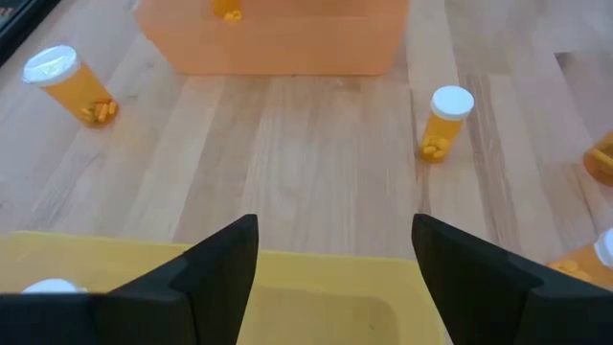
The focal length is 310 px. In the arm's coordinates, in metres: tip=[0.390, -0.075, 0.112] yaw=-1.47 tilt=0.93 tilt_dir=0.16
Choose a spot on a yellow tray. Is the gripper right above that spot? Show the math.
Yellow tray: at (315, 287)
Where the gripper would land: (337, 300)
Offset right in the image ≈ -0.014 m
Offset up in the image ≈ 0.008 m
Image right, in the arm's axes = (cos(yaw), sin(yaw)) = (cos(-1.47), sin(-1.47)) = (0.101, -0.995)
Image up, in the arm's axes = (-sin(yaw), cos(yaw)) = (0.995, 0.101)
Move = offset right × image right + offset up × image up = -0.014 × (0.101, -0.995) + 0.008 × (0.995, 0.101) = (0.007, 0.015) m
Target = tip + move = (0.390, -0.075) + (0.007, 0.015) = (0.397, -0.060) m
Length of the move = √(0.007² + 0.015²) = 0.017 m
Lined up (within 0.02 m)? 0.017 < 0.02, so yes
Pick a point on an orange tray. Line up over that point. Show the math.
Orange tray: at (278, 43)
Where the gripper would land: (337, 300)
Offset right in the image ≈ -0.045 m
Offset up in the image ≈ 0.215 m
Image right, in the arm's axes = (cos(yaw), sin(yaw)) = (cos(-1.47), sin(-1.47)) = (0.101, -0.995)
Image up, in the arm's axes = (-sin(yaw), cos(yaw)) = (0.995, 0.101)
Move = offset right × image right + offset up × image up = -0.045 × (0.101, -0.995) + 0.215 × (0.995, 0.101) = (0.209, 0.066) m
Target = tip + move = (0.390, -0.075) + (0.209, 0.066) = (0.599, -0.009) m
Length of the move = √(0.209² + 0.066²) = 0.219 m
Lined up to begin with (within 0.02 m)? 0.219 ≥ 0.02, so no
